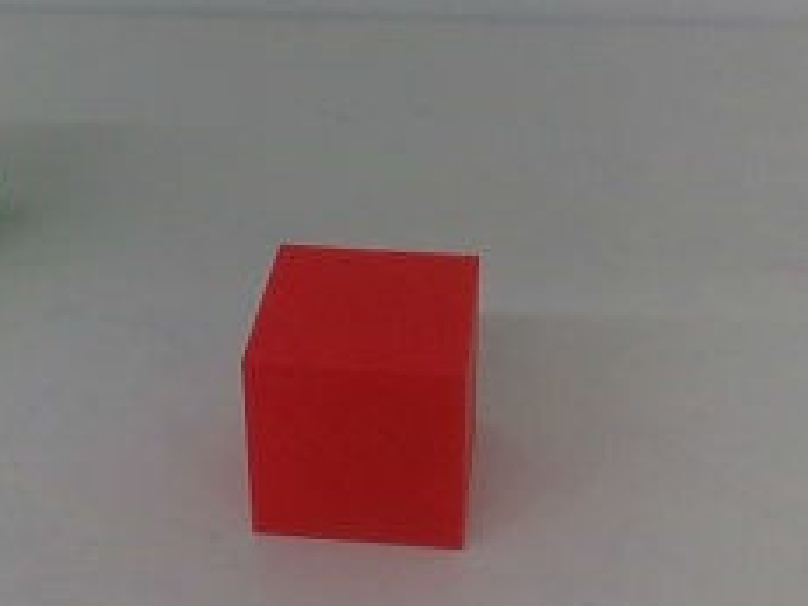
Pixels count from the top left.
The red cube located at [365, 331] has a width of 5 centimeters.
